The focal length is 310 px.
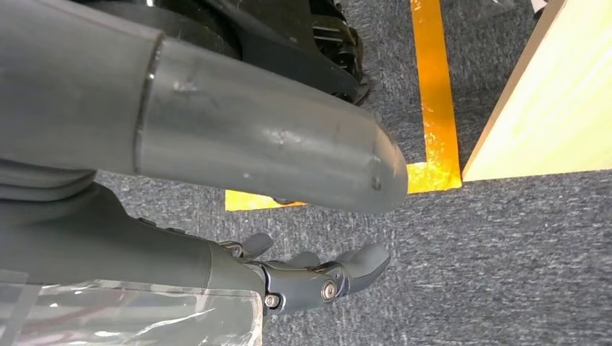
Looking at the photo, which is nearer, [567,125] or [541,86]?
[541,86]

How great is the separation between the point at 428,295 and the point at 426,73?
48.0 cm

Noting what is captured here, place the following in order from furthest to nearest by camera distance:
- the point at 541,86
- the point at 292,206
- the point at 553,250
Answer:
1. the point at 292,206
2. the point at 553,250
3. the point at 541,86

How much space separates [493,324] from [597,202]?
0.941 feet

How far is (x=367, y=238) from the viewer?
0.674 m

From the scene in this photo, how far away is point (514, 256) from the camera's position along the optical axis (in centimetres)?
57.6

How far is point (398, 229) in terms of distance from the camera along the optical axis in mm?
656

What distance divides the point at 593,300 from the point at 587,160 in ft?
0.798

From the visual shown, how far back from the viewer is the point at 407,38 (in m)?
0.733

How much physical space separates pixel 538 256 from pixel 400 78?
0.456 metres

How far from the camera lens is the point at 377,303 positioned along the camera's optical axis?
0.640 m

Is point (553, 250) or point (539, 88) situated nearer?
point (539, 88)

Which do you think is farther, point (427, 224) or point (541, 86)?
point (427, 224)

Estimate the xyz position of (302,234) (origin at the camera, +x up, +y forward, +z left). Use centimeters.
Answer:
(-13.5, 72.8, 0.7)

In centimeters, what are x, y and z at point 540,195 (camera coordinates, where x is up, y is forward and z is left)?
(-3.5, 58.2, -44.5)

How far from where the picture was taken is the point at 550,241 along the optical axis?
1.847 feet

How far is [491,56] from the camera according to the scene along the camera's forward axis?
26.04 inches

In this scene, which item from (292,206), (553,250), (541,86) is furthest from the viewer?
(292,206)

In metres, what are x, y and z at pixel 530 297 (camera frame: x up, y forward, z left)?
(-0.218, 0.556, -0.407)

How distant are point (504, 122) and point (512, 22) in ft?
1.579

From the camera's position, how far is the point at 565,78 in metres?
0.249

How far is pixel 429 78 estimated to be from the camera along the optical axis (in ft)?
2.289

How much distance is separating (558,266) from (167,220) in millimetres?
903
